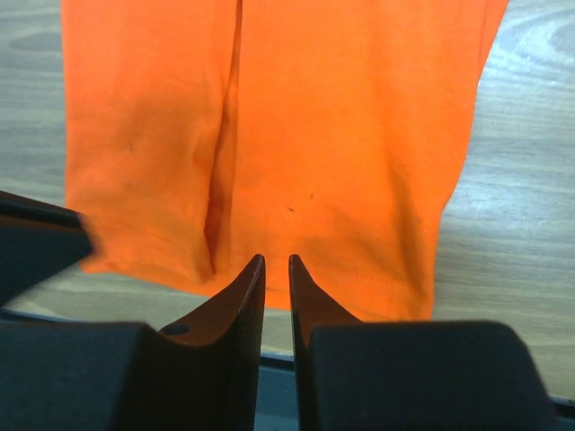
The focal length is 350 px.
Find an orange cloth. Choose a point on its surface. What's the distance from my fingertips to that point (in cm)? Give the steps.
Where the fingertips would meet: at (275, 264), depth ≈ 14.9 cm
Orange cloth: at (274, 129), depth ≈ 17.9 cm
Forward = object depth - fingertip depth = 17.9 - 14.9 = 3.0 cm
Right of the fingertips ≈ -0.2 cm
Down from the fingertips ≈ -6.4 cm
Distance = sqrt(forward^2 + right^2 + down^2) = sqrt(3.0^2 + (-0.2)^2 + (-6.4)^2) = 7.1 cm
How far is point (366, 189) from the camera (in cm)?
17.9
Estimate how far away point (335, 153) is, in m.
0.177
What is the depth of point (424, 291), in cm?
18.0
